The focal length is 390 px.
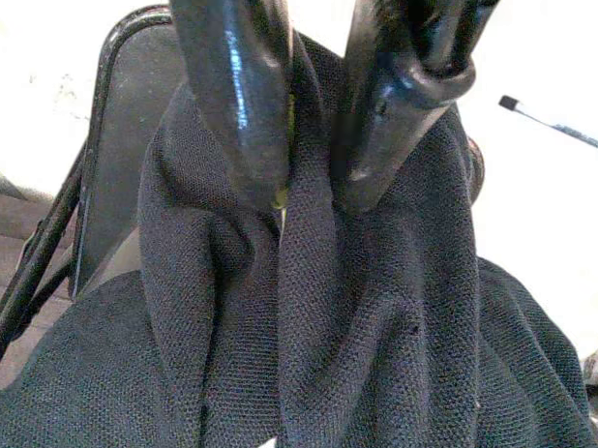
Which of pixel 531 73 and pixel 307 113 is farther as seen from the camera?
pixel 531 73

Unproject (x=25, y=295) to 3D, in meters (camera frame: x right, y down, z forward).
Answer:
(-0.293, 0.077, 0.409)

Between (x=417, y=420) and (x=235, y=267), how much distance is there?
0.056 m

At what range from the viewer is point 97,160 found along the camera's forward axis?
393 millimetres

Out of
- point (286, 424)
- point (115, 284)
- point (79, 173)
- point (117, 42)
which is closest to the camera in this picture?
point (286, 424)

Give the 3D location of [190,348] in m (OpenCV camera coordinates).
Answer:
(-0.024, 0.028, 0.085)

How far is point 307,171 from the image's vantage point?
0.080m

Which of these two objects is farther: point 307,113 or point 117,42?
point 117,42

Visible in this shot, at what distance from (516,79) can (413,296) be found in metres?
0.804

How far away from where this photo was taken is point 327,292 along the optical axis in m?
0.077

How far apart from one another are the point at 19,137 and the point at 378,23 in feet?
2.926

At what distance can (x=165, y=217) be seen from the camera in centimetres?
10.8

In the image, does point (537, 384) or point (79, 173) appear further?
point (79, 173)

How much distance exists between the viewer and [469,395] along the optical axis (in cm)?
7.4

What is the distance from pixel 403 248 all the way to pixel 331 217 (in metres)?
0.021

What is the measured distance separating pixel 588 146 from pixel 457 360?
3.161ft

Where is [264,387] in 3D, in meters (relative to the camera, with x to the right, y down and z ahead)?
(-0.007, 0.034, 0.078)

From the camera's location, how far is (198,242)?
100mm

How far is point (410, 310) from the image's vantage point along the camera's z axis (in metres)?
0.080

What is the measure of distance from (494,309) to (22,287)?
1.528 ft

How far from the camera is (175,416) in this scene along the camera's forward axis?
81mm

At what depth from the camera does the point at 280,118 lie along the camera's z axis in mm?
61

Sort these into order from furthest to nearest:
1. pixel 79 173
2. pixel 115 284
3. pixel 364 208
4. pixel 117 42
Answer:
1. pixel 79 173
2. pixel 117 42
3. pixel 115 284
4. pixel 364 208
